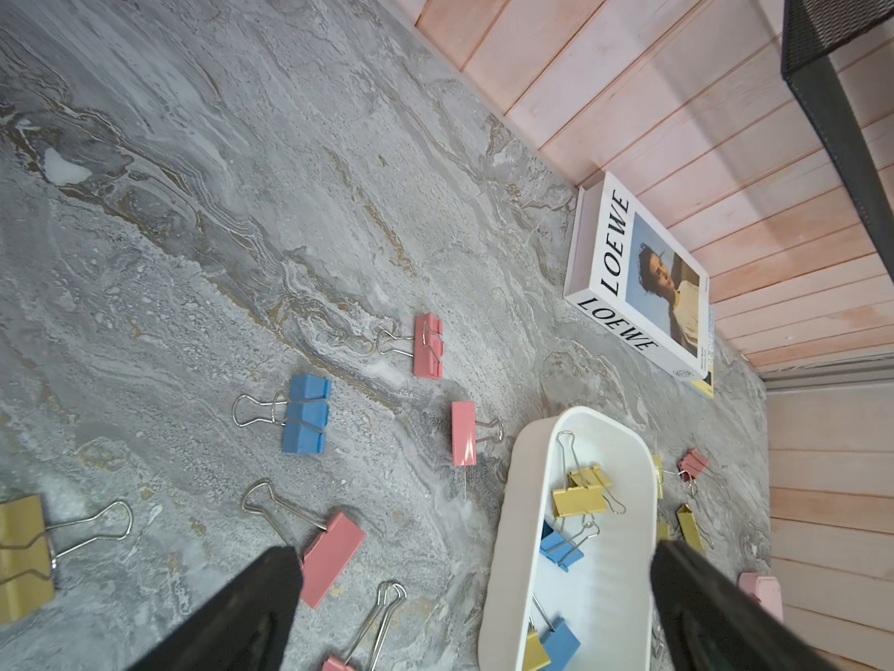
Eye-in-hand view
Question: Mirror the photo across its vertical centre line. From the outer pink clip at (464, 411), which way is the blue clip at (312, 390) now, right or left?
Answer: right

Question: If this image were split down the middle into two tiles, which tile would lack the blue clip at (312, 390), right or left?
Answer: right

